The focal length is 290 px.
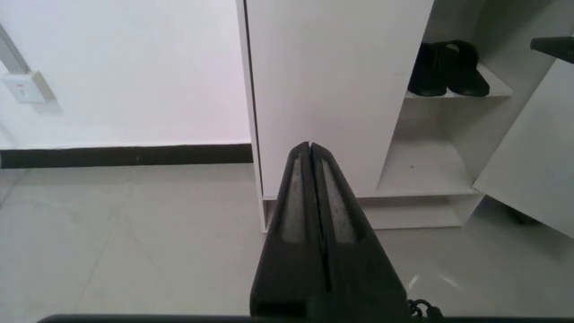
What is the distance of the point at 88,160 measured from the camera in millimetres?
744

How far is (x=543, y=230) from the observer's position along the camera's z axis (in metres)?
0.645

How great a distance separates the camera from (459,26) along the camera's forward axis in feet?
1.865

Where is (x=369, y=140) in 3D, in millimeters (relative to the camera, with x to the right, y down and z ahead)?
(134, -38, 472)

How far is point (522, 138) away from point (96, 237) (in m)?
0.813

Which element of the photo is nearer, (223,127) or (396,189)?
(396,189)

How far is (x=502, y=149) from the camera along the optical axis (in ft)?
1.582

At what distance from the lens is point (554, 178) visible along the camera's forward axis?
458 mm

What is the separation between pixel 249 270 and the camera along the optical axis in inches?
22.49

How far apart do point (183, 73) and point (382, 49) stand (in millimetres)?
423

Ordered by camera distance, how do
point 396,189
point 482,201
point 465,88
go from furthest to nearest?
point 482,201 → point 396,189 → point 465,88

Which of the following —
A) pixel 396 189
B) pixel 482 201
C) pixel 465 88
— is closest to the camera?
pixel 465 88

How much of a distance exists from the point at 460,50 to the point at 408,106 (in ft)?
0.658

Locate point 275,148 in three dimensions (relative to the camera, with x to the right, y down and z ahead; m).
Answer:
(-0.015, -0.025, 0.468)

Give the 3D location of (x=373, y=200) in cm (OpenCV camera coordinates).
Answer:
(20.2, 8.2, 67.0)

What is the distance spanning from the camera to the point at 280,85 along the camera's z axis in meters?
0.396

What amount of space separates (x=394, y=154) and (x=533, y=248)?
35.2cm

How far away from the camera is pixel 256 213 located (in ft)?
2.187

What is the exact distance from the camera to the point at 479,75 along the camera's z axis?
18.56 inches

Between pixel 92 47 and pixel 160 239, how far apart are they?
1.341 feet

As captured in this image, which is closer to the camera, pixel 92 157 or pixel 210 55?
pixel 210 55

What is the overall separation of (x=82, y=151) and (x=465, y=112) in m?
0.877

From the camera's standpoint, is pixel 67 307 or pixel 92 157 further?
pixel 92 157
